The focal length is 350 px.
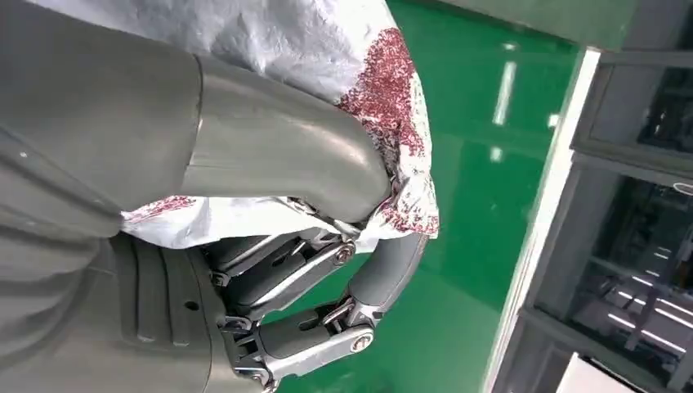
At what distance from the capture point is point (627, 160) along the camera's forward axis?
7.030 feet

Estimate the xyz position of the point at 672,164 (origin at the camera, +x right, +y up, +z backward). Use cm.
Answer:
(184.1, 19.2, -197.9)

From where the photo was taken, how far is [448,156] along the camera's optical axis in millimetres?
504

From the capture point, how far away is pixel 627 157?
2144 millimetres

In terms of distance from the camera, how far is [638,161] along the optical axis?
2.104 meters

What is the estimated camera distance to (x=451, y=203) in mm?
556

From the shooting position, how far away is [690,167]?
6.302ft

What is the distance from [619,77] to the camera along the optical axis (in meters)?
2.158

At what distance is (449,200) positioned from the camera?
0.550 metres

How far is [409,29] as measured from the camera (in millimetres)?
374
